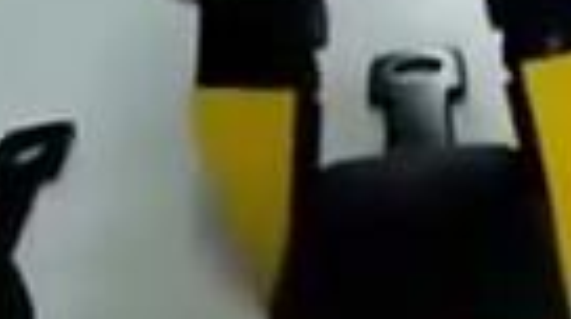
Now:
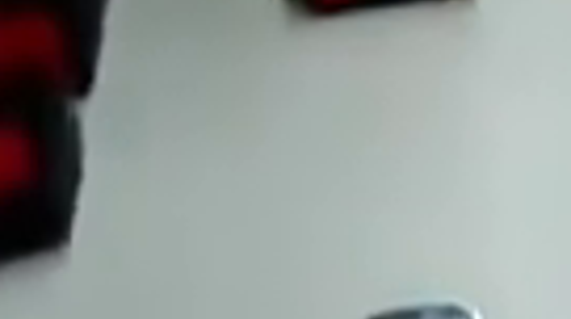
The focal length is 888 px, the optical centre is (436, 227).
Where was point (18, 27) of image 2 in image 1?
out of view
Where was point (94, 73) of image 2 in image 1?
out of view
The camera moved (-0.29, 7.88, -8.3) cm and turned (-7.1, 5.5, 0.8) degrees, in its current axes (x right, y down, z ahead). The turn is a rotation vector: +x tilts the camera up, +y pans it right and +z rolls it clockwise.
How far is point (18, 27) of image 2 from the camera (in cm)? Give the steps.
In image 1: out of view, so can't triangulate
Depth ≈ 20.1 cm
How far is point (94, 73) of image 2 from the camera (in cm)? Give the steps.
In image 1: out of view, so can't triangulate
Depth ≈ 22.5 cm
